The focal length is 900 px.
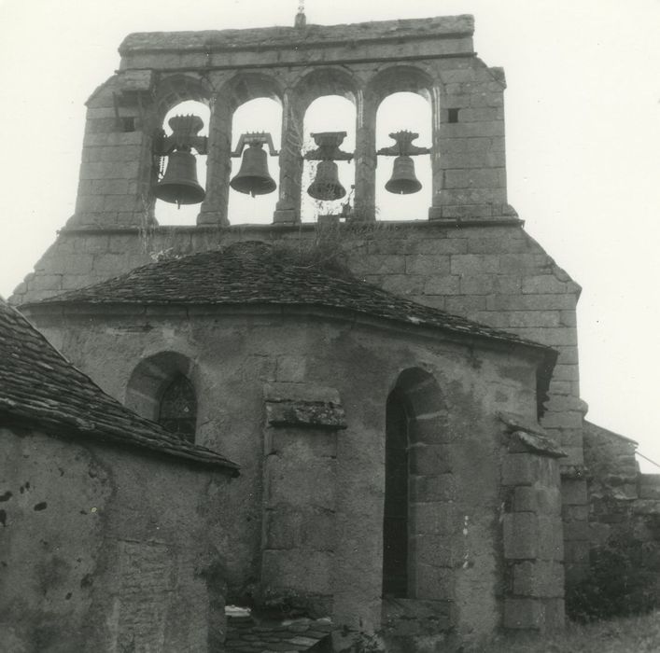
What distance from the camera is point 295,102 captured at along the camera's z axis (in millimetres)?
13781

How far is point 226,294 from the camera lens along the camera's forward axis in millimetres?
9781

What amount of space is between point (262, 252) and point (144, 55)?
461cm

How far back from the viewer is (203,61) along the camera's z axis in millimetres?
14156

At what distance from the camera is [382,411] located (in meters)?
9.53

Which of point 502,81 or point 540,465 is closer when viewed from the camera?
point 540,465

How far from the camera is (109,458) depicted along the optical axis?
6.34 m

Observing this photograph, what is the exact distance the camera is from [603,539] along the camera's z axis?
39.7 ft

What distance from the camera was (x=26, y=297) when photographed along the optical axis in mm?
13133

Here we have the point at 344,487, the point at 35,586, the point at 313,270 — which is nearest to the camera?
the point at 35,586

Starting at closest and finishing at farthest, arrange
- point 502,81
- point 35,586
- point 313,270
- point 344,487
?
point 35,586 < point 344,487 < point 313,270 < point 502,81

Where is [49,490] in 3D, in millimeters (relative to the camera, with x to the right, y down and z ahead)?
(-1846, 1076, 5891)

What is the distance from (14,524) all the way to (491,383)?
20.0 feet

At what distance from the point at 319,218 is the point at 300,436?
16.5 feet

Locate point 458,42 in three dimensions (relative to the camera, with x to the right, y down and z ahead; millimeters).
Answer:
(1987, -4385, 13836)

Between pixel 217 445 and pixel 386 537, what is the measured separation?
7.17ft

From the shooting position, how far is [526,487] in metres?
9.77

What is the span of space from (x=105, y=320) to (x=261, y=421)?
7.31 ft

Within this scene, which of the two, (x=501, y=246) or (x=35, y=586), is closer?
(x=35, y=586)

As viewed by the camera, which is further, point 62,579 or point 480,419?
point 480,419

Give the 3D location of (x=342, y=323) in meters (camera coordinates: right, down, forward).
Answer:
(0.13, -0.03, 9.59)

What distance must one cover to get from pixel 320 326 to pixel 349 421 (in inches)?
41.7

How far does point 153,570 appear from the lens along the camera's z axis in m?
6.59
